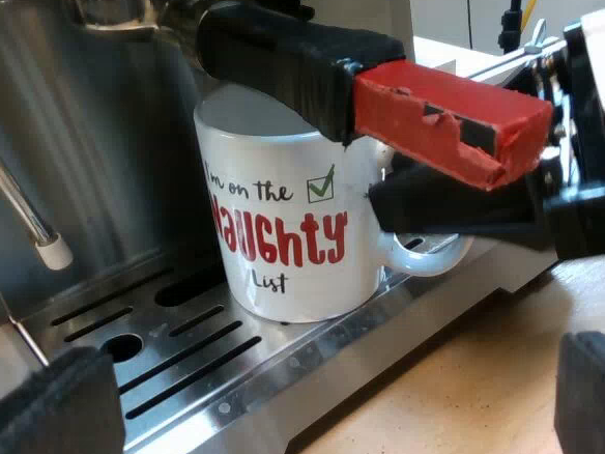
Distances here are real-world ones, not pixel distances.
The spot at pixel 203,139 and the spot at pixel 535,351 sit about 214 mm from each other.
The camera's distance to the spot at pixel 73,78 comes out to 290 mm.
Looking at the spot at pixel 203,139 and the spot at pixel 323,72, what sits nearer the lens is the spot at pixel 323,72.
The straight-line distance between the spot at pixel 125,268 and the spot at pixel 173,299 is 35 mm.
The spot at pixel 82,296 appears at a camera distance of 322 mm.
